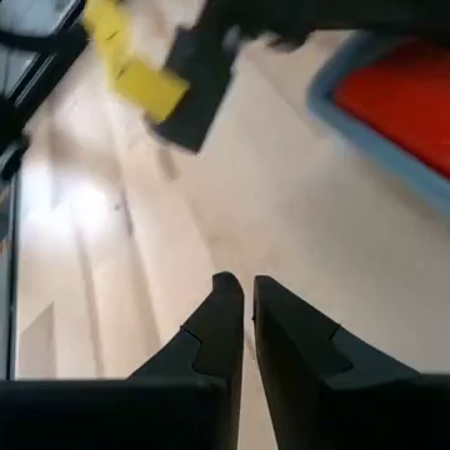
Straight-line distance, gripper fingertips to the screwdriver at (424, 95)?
About 9.1 centimeters.

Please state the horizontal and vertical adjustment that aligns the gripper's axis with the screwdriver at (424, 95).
Right: 6.0 centimeters, up: 4.9 centimeters.

